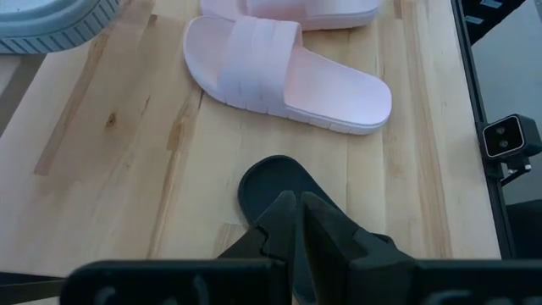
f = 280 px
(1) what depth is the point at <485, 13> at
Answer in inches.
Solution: Around 24.6in.
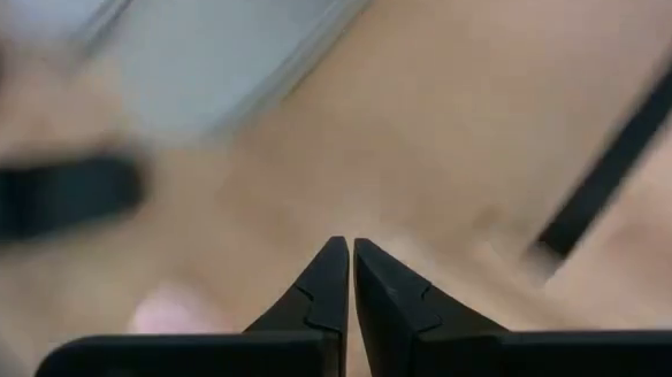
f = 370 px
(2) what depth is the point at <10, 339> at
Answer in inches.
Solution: Around 16.1in.
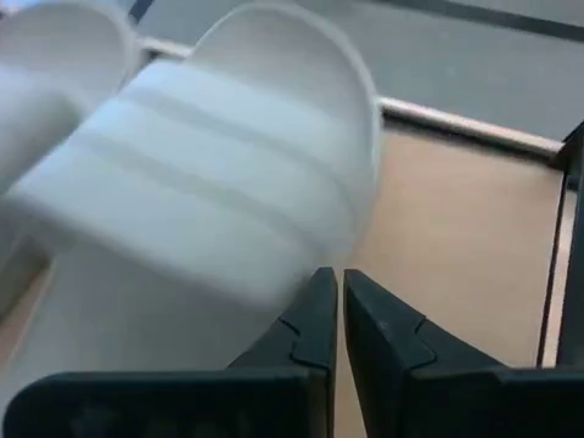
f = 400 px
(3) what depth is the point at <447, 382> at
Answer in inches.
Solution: Around 1.8in.
